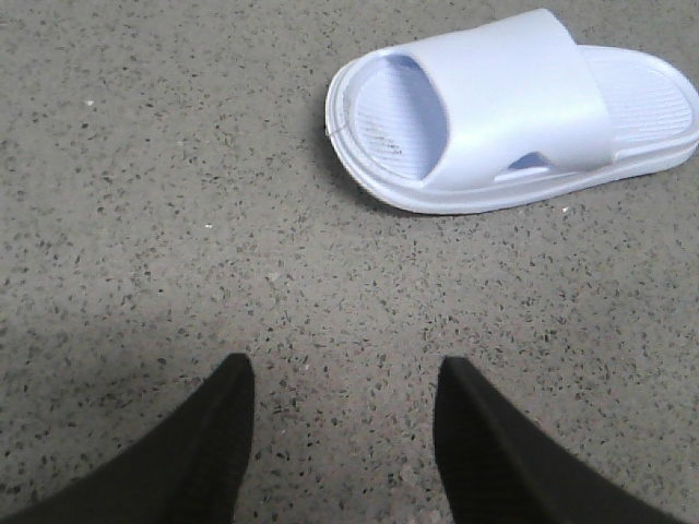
**Question:** Report the depth difference of the spot at pixel (x=570, y=163) with respect to the spot at pixel (x=414, y=455). Report lengths in m. No need to be exact.
**Answer:** 0.04 m

**Question:** Does the camera see the spot at pixel (x=204, y=357) from a shorter distance than the spot at pixel (x=678, y=485)?
**Answer:** Yes

**Question:** For this image, determine the depth of the spot at pixel (x=494, y=203). Report lengths in m. No need to be exact.
**Answer:** 0.27 m

**Question:** distance from the spot at pixel (x=494, y=203) to the spot at pixel (x=414, y=455), in m? No need to be exact.
**Answer:** 0.13 m

**Question:** What's the depth to the spot at pixel (x=153, y=306), in m? No need to be exact.
**Answer:** 0.21 m

**Question:** Along the viewing direction, how far away is the spot at pixel (x=158, y=413), in m? No need to be exact.
**Answer:** 0.20 m

**Question:** Compute the norm of the vector from the spot at pixel (x=204, y=357) to the spot at pixel (x=570, y=163). Report lengths in m. No need to be exact.
**Answer:** 0.19 m

